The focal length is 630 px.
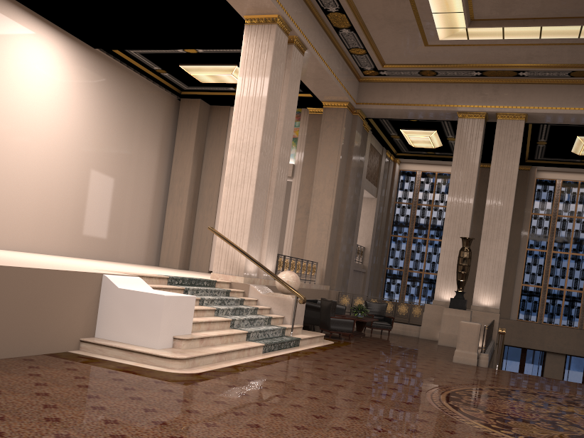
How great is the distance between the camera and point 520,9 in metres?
13.9

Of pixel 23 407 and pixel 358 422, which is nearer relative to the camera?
pixel 23 407

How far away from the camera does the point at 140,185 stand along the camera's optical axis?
18682 millimetres

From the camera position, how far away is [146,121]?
61.6ft

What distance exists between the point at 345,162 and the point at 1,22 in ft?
31.8

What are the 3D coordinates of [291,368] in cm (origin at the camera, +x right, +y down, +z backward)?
(0, 203, -839)

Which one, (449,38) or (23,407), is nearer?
(23,407)

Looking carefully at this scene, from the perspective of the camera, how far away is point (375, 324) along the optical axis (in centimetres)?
1640

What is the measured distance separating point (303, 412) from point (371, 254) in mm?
17961

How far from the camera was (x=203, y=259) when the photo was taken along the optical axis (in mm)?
19929

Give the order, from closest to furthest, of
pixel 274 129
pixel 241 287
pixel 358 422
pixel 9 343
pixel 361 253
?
1. pixel 358 422
2. pixel 9 343
3. pixel 241 287
4. pixel 274 129
5. pixel 361 253

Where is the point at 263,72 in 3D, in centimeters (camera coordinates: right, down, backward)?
(-59, -293, -1285)

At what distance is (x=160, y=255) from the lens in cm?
2004

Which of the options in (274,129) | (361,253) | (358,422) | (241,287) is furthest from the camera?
(361,253)

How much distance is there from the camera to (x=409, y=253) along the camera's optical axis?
25.1 metres

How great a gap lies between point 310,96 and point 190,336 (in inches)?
470

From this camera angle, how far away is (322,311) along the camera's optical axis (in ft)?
44.7

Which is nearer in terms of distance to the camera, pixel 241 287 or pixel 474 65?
pixel 241 287

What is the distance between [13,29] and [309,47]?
254 inches

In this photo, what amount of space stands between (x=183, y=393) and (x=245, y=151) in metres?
7.57

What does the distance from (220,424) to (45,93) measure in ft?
39.6

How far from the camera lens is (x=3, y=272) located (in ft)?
20.5

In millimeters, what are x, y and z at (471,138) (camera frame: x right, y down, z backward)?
(4919, -2199, -17715)
